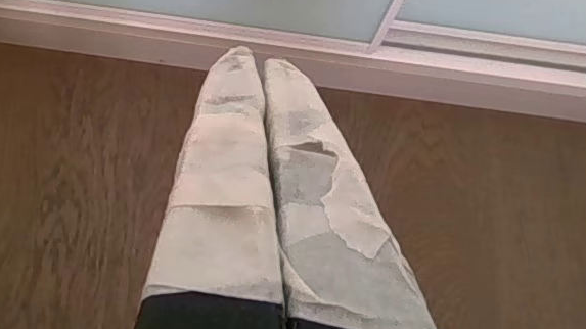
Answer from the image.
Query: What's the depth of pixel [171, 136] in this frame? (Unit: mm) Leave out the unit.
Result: 831
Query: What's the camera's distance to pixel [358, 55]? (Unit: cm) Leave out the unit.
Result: 84
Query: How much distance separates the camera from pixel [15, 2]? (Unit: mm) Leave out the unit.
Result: 769
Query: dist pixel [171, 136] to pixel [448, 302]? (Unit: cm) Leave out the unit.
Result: 39
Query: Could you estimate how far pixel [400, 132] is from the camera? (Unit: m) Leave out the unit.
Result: 0.91
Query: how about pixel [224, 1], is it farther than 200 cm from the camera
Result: no
